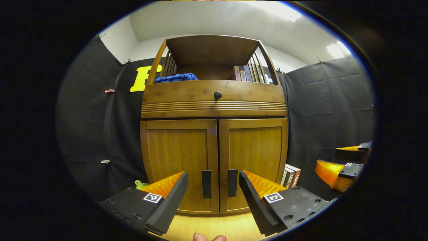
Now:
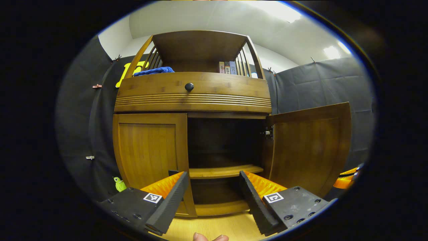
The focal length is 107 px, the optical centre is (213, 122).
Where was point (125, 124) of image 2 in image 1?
[154, 130]
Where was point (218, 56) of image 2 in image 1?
[231, 60]
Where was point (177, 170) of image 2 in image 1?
[207, 170]
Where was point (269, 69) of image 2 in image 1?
[278, 69]
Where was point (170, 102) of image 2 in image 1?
[200, 109]
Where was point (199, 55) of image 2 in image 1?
[213, 59]
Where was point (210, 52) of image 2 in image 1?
[223, 56]
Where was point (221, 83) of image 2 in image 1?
[244, 90]
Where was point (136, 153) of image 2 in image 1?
[167, 157]
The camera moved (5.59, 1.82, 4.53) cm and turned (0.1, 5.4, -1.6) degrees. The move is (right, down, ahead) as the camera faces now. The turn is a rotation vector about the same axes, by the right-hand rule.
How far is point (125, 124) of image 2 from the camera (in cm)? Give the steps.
In image 1: (154, 130)
Lens distortion: too large to triangulate
Depth by eye ≈ 27.3 cm
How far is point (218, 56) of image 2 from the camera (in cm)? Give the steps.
In image 1: (231, 60)
Lens distortion: too large to triangulate
Depth by eye ≈ 68.3 cm
